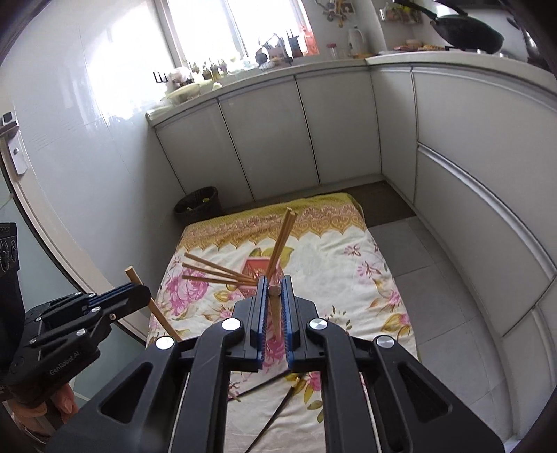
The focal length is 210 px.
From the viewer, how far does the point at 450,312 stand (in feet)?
1.736

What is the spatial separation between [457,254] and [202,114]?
4.305 ft

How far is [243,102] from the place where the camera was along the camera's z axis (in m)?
0.934

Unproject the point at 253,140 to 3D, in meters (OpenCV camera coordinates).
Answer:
(-0.110, -0.475, 1.064)

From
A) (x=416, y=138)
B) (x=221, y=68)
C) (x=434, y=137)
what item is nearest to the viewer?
(x=434, y=137)

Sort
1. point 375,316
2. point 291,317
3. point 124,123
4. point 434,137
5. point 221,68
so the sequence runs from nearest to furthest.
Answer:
point 291,317 → point 375,316 → point 434,137 → point 124,123 → point 221,68

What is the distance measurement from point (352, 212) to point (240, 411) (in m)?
0.582

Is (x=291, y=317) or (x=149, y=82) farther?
(x=149, y=82)

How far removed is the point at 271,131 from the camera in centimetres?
103.3

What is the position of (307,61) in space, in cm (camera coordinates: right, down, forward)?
(23.9, -122.0, 118.8)

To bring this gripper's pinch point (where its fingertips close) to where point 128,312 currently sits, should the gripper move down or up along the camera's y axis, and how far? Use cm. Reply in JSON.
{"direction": "down", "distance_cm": 2.4}

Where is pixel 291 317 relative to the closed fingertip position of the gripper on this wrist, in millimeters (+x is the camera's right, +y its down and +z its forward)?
(6, -1, -47)

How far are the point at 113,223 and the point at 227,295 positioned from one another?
1.799 feet

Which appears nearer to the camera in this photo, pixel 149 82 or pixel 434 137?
pixel 434 137

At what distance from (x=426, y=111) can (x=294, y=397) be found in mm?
914

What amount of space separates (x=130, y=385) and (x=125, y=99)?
1198 millimetres

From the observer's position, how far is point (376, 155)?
111.3 centimetres

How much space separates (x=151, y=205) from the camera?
2.967 ft

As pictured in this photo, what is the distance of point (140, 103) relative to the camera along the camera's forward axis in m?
0.849

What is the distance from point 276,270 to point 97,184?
0.726 meters

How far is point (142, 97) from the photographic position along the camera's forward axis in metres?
0.866

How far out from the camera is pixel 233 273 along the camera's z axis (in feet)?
1.267

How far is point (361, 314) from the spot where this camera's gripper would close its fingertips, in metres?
0.320

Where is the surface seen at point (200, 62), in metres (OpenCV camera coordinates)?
(-0.560, -1.275, 1.188)

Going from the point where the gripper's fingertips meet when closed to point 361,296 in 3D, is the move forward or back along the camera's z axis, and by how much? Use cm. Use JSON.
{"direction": "forward", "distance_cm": 27.5}

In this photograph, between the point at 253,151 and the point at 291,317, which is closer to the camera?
the point at 291,317

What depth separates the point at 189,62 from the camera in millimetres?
1212
